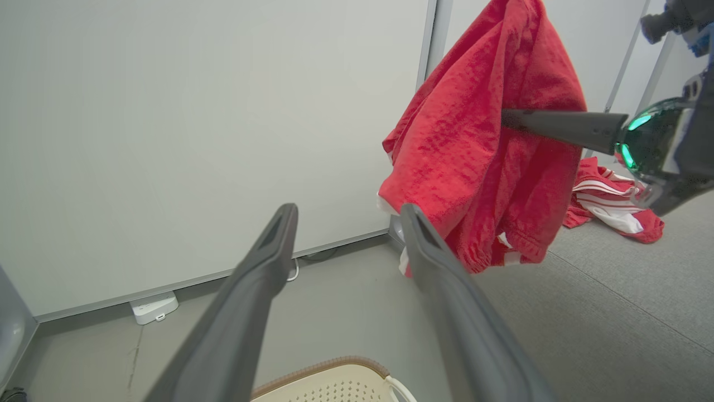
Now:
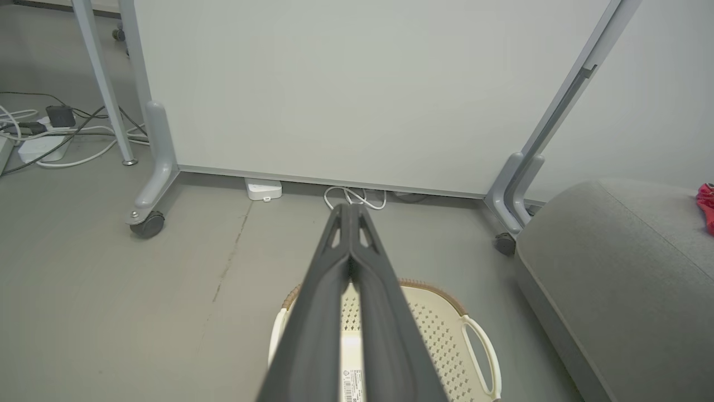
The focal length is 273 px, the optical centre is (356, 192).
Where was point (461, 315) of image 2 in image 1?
[383, 377]
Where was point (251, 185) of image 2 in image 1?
[136, 308]
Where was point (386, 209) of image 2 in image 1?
[300, 277]
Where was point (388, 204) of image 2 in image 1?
[301, 270]
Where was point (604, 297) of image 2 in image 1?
[500, 302]
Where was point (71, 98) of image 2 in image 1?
out of view
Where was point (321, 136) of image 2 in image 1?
[202, 231]
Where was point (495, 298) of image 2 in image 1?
[424, 329]
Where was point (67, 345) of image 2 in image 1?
out of view
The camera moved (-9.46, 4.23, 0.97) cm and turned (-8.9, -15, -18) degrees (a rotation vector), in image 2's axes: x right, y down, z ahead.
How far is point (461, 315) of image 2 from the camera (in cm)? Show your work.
Same point in image 1: (383, 377)
Lens distortion: small
Corrected for the turn = (383, 377) rotated by (8.9, 15, 18) degrees = (401, 336)
Disparity in x = 401 - 461 = -60 px
Pixels from centre = 401 - 356 = 45 px
Depth = (focal length × move right - pixels from centre × move ahead) / disparity = (273 × (-9.46) - 45 × 0.97) / (-60) = (-2582.58 - 43.65) / (-60) = -2626.23 / (-60) = 43.8 cm
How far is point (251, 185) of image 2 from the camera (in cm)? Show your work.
Same point in image 1: (136, 308)
Lens distortion: too large to triangulate
Depth by eye ≈ 77.2 cm
